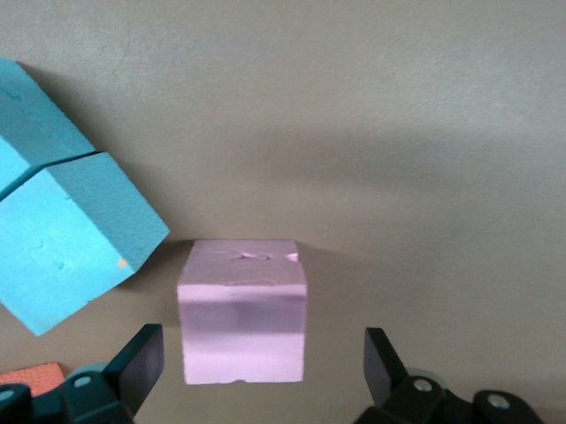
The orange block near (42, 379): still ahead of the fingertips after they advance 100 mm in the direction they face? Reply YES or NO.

NO.

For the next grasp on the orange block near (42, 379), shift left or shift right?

Left.

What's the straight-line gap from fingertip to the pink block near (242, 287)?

Approx. 31 mm.

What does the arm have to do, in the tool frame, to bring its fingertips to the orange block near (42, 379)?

154 mm left, 54 mm down and 60 mm forward.

